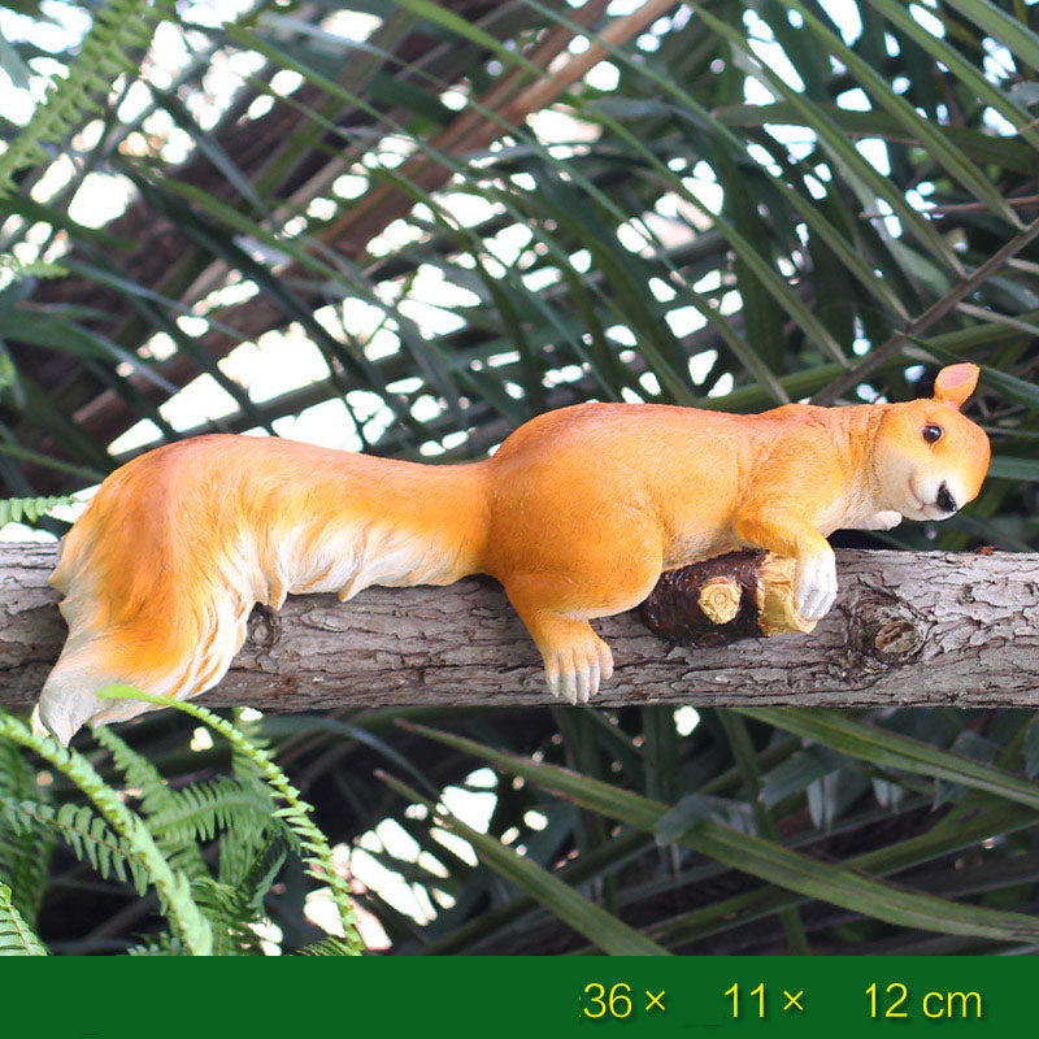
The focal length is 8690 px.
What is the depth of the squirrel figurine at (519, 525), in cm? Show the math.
Edge pixels: (47, 579), (980, 489)
True span ≈ 33.3 cm
Span in pixels = √((980 - 47)² + (579 - 489)²) = 937 px
Distance = focal length · true span / span in pixels = 8690 · 33.3 / 937 = 308.8 cm
